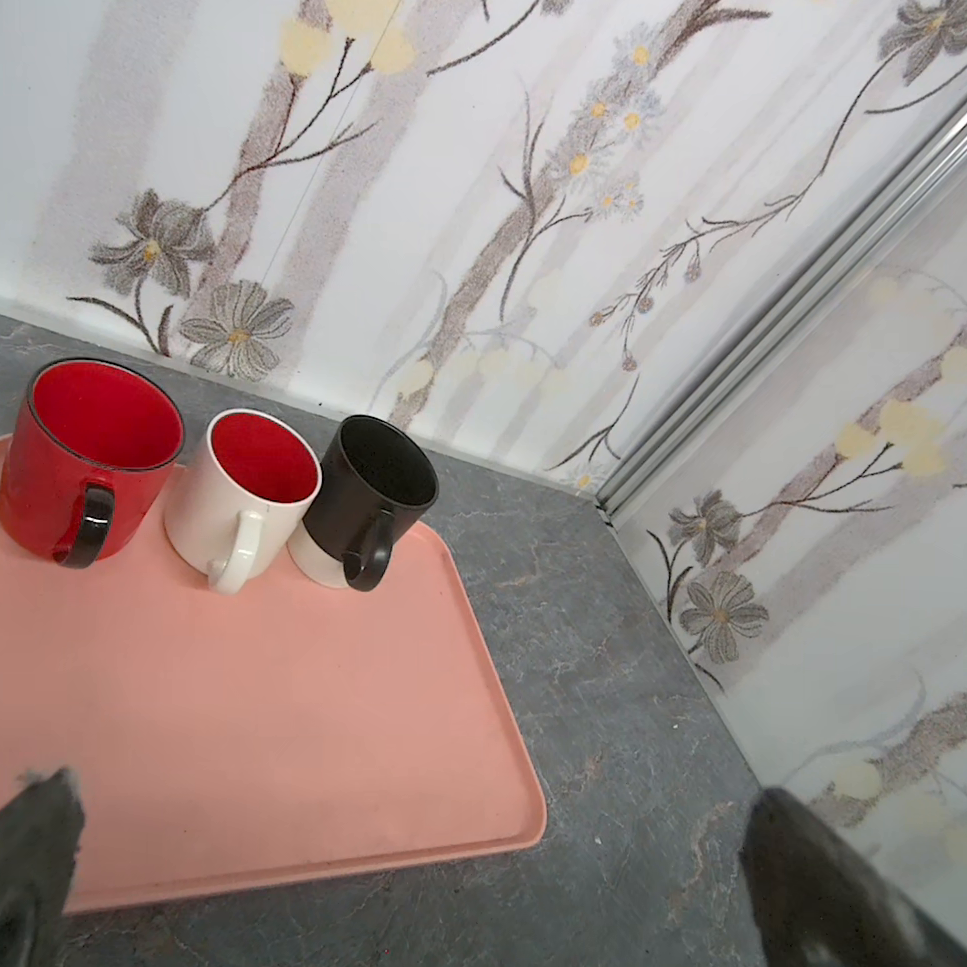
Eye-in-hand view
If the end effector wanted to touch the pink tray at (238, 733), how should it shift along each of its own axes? 3.8in left, 9.3in down, 8.5in forward
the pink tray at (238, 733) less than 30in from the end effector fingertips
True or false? true
